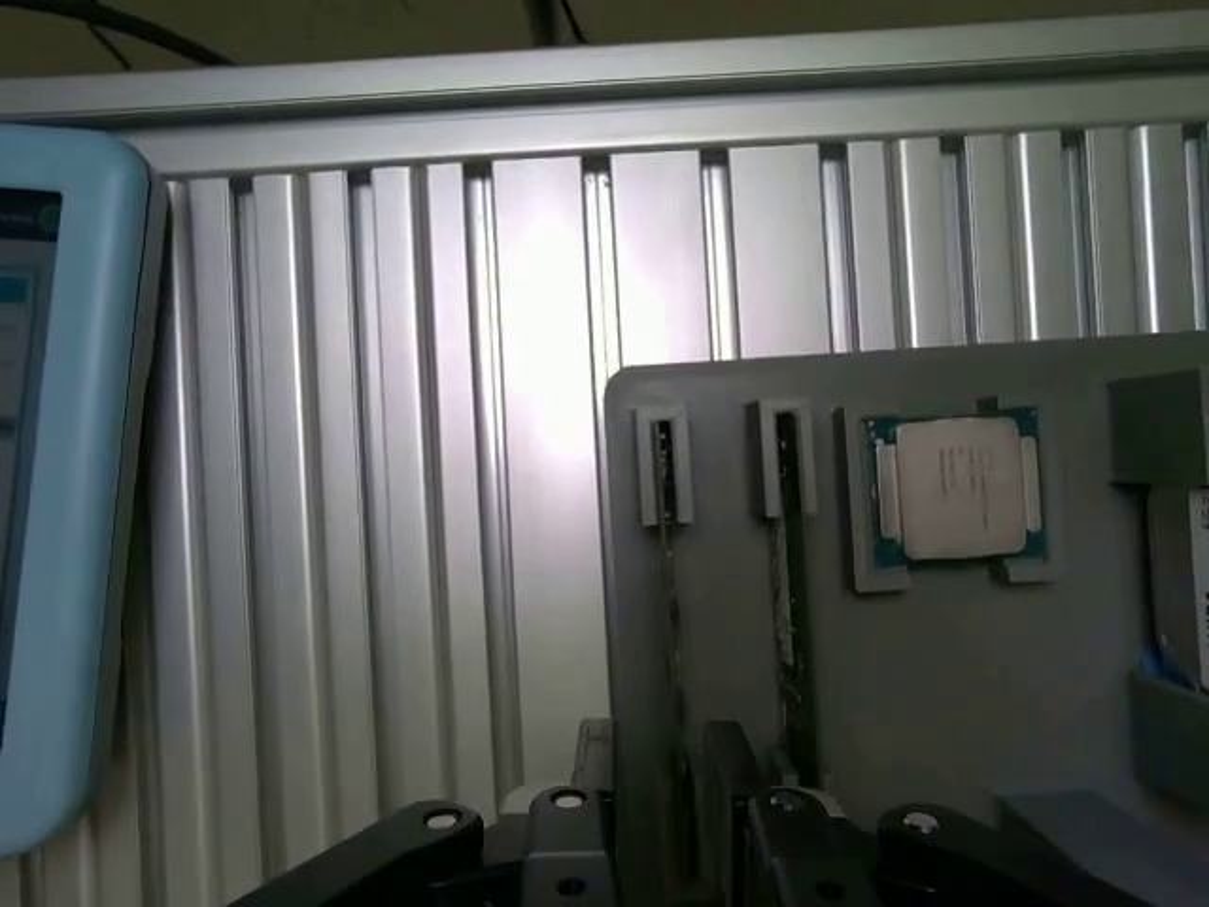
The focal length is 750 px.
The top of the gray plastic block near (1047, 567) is 0.8 inches above the table.
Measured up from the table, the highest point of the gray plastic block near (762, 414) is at 1.3 inches.
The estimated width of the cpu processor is 2.1 inches.
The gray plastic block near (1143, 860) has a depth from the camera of 7.5 inches.
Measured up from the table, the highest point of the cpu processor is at 0.9 inches.
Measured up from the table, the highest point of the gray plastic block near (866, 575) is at 0.7 inches.
